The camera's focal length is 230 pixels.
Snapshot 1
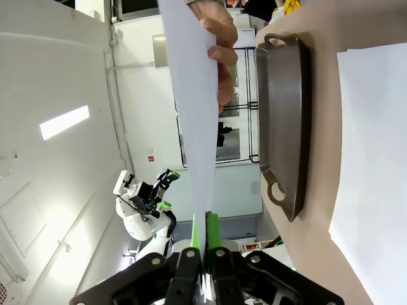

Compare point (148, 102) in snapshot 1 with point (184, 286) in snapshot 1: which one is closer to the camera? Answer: point (184, 286) in snapshot 1
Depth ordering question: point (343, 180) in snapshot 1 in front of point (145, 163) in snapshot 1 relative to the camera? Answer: yes
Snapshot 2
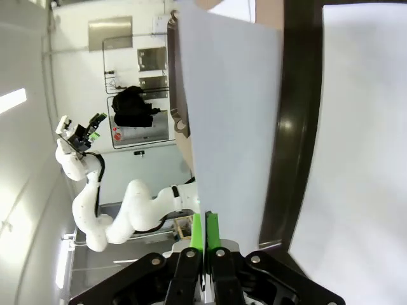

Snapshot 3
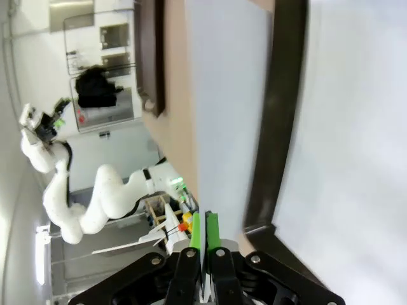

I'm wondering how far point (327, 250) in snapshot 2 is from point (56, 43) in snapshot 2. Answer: around 474 cm
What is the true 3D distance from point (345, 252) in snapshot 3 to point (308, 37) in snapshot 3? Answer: around 22 cm
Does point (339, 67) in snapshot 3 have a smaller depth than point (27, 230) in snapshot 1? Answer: yes
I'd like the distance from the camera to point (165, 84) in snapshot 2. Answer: around 420 cm
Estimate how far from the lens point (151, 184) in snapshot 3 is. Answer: around 94 cm
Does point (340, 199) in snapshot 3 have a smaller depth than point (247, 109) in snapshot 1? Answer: yes
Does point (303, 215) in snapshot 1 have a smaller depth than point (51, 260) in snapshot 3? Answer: yes
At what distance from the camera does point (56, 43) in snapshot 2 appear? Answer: around 322 cm
